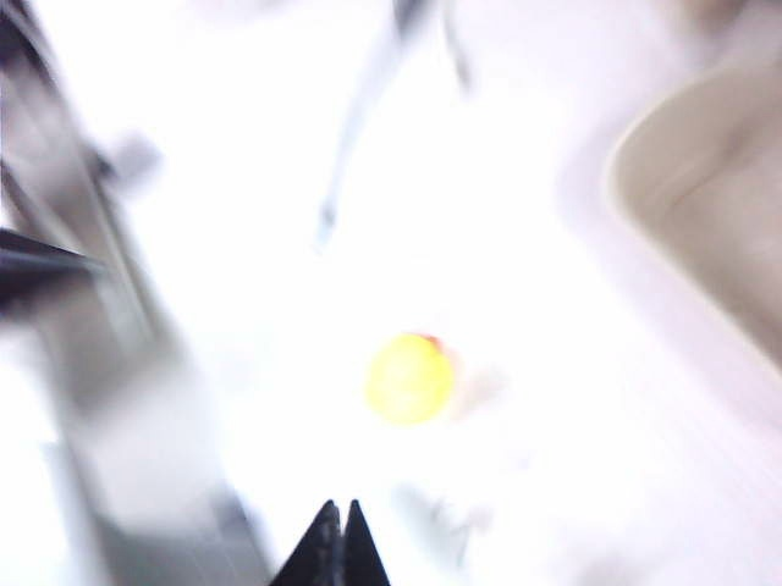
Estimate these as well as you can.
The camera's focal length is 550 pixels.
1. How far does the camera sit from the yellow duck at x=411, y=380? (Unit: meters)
0.294
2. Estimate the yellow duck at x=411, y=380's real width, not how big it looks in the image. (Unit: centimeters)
5.2
